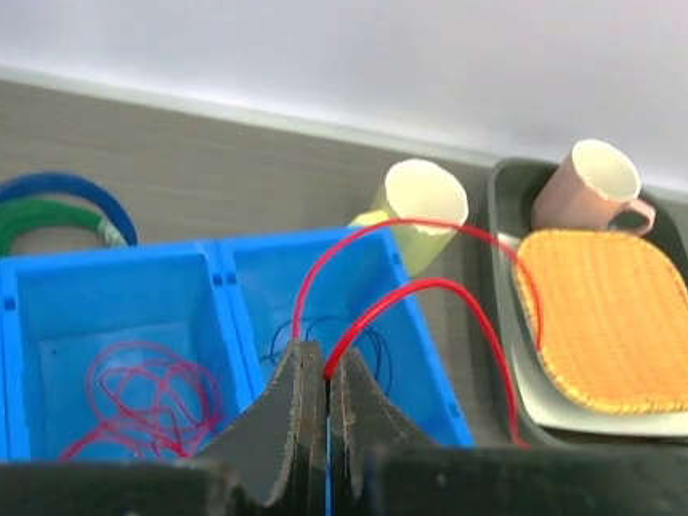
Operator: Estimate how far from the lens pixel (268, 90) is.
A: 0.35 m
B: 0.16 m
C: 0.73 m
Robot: C
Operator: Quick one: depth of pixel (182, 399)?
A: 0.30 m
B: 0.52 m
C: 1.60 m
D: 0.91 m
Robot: B
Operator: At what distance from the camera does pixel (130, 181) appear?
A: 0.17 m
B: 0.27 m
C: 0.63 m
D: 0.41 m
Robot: C
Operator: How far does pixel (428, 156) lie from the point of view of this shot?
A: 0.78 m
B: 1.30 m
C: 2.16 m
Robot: A
